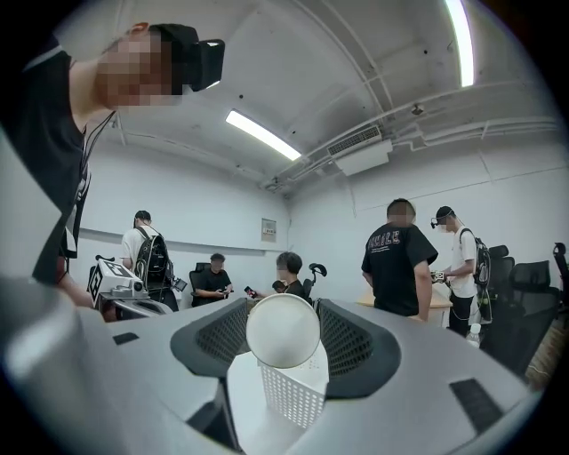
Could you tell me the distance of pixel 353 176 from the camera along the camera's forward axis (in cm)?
260.0

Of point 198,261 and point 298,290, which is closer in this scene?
point 298,290

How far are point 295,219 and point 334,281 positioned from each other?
6.307ft

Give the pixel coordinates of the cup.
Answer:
(283,331)

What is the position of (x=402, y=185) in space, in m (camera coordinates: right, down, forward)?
(2.172, -0.881, 1.870)

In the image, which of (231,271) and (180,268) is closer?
(180,268)

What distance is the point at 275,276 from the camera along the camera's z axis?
133.87 inches

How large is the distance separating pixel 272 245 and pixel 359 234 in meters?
2.037

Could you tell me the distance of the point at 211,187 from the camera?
2.505 m

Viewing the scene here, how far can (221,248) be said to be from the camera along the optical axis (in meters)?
2.585

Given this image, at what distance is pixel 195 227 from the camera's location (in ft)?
7.295

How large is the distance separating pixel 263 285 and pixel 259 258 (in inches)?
26.84

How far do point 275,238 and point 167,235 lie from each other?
7.848ft

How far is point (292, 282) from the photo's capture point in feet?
4.307

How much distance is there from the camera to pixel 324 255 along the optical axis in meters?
2.938

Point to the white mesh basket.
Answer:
[292,395]

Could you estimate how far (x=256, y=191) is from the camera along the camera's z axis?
327.7 cm

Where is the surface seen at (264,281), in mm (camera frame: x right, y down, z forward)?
(-416, 1144, 3150)
